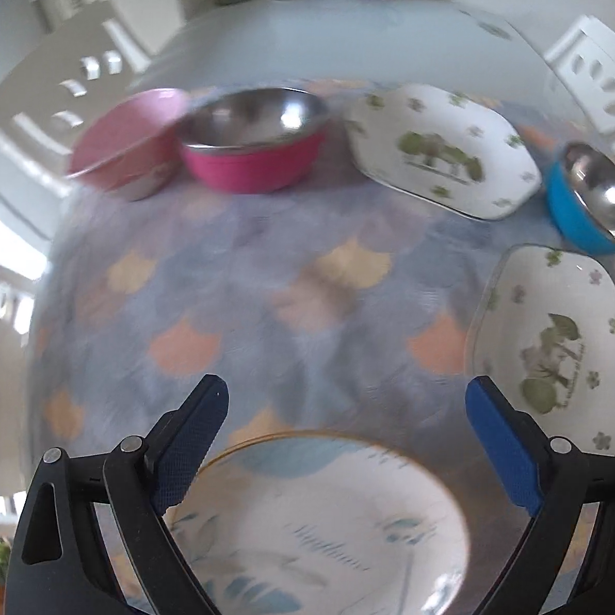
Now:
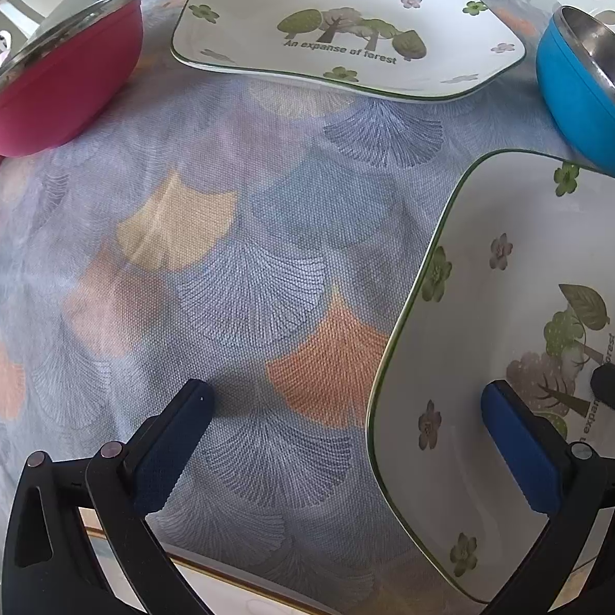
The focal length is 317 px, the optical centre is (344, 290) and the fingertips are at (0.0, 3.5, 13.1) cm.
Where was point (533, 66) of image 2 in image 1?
[544, 184]
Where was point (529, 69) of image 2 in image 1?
[543, 182]
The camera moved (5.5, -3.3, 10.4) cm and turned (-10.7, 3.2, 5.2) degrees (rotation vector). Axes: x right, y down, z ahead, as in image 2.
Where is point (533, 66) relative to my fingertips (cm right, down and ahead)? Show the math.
Match in image 1: (544, 184)
Lens distortion: too large to triangulate
Depth by eye ≈ 14.2 cm
Right of the camera ≈ 12.6 cm
Down from the camera ≈ -14.9 cm
Offset = (right, down, depth) - fingertips = (12.6, -14.9, 14.2) - (0.0, 3.5, 13.1) = (12.6, -18.4, 1.1) cm
Would the fingertips close on that exact spot? no
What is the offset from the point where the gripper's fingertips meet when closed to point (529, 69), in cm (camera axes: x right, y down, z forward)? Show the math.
Match in image 1: (543, 182)
Lens distortion: too large to triangulate
Depth by eye ≈ 14.0 cm
Right of the camera ≈ 11.9 cm
Down from the camera ≈ -14.2 cm
Offset = (right, down, depth) - fingertips = (11.9, -14.2, 14.0) - (0.0, 3.5, 13.1) = (11.9, -17.7, 0.9) cm
Would the fingertips close on that exact spot? no
